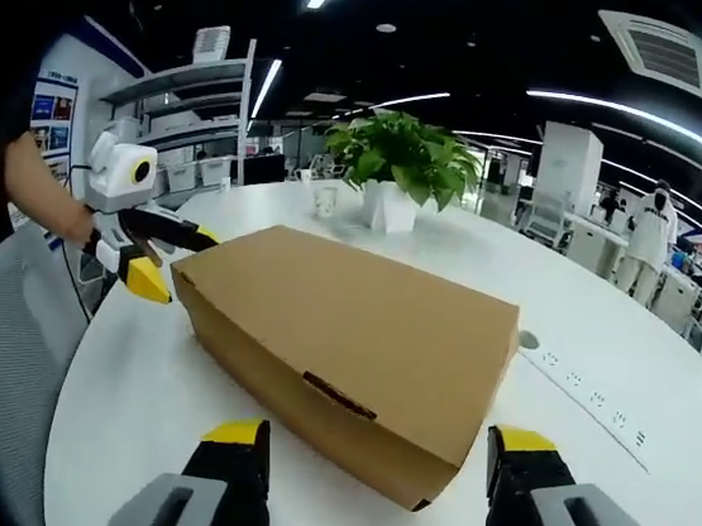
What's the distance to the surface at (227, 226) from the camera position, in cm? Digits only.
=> 67.5
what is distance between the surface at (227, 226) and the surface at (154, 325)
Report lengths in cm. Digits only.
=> 44.2
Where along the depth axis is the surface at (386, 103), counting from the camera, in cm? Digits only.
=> 558.3
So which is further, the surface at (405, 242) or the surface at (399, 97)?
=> surface at (399, 97)
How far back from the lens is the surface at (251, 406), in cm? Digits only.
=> 19.0
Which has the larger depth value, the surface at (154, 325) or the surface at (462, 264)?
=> surface at (462, 264)
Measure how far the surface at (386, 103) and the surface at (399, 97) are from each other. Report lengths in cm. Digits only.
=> 44.8
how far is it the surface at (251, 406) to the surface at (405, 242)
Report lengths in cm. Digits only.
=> 48.5
